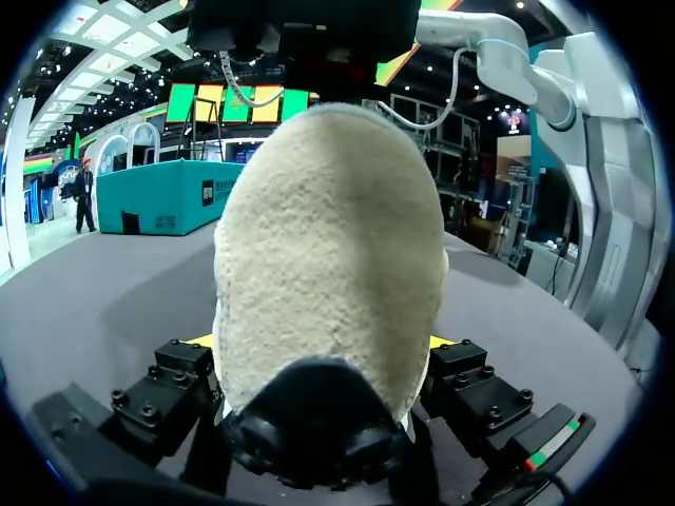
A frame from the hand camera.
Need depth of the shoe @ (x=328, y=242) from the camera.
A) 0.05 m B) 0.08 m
A
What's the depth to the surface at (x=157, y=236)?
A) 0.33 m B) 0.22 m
A
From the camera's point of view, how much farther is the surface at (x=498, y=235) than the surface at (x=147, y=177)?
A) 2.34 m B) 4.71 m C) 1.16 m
A
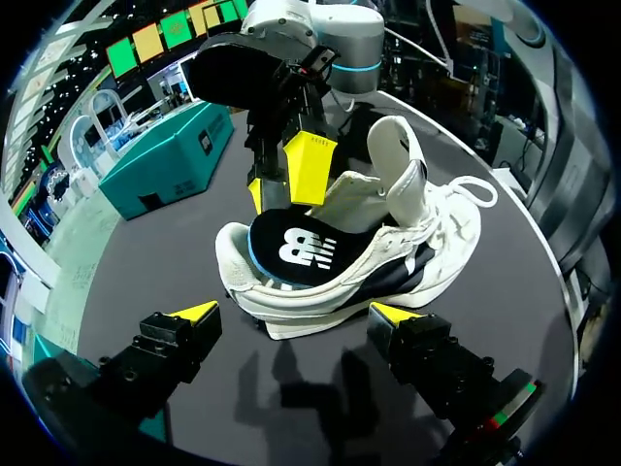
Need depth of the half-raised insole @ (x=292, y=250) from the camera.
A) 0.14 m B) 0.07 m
A
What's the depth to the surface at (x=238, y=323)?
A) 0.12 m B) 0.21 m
B
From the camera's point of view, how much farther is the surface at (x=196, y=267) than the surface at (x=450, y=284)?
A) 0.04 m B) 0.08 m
B
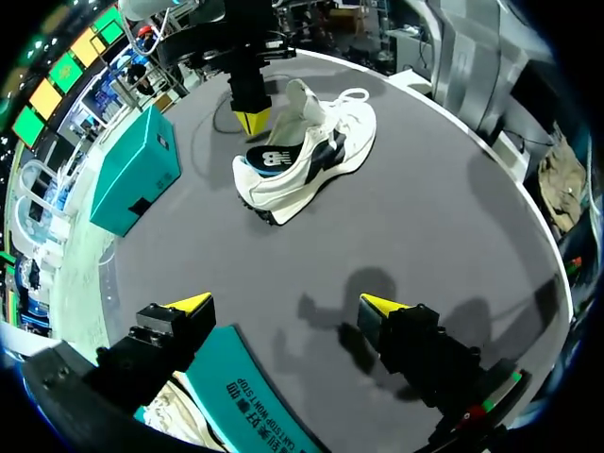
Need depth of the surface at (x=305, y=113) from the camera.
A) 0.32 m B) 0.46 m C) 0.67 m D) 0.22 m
D
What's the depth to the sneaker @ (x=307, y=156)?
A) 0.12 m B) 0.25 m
B
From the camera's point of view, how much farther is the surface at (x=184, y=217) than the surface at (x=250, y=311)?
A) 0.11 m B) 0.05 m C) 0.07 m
A
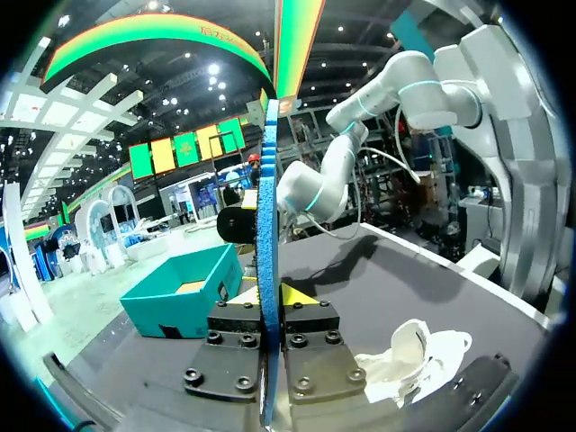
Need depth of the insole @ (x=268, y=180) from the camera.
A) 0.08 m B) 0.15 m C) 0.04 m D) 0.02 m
A
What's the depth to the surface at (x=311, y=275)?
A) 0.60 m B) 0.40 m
A
